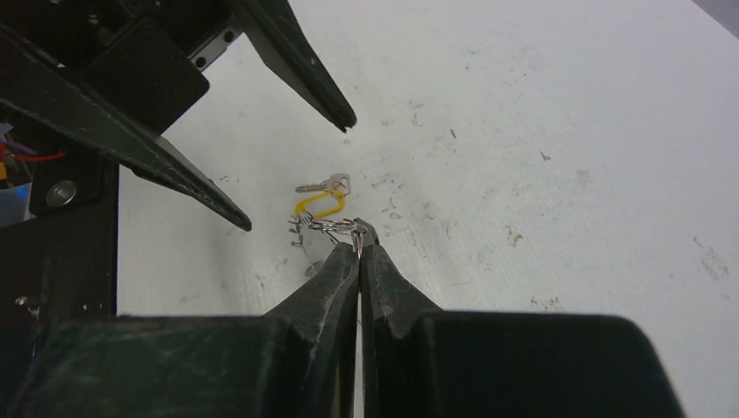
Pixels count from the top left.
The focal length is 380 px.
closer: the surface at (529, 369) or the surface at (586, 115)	The surface at (529, 369)
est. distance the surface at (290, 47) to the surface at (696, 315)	14 in
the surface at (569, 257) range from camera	13 in
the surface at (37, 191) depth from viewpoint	15 in
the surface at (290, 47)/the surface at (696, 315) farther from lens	The surface at (696, 315)
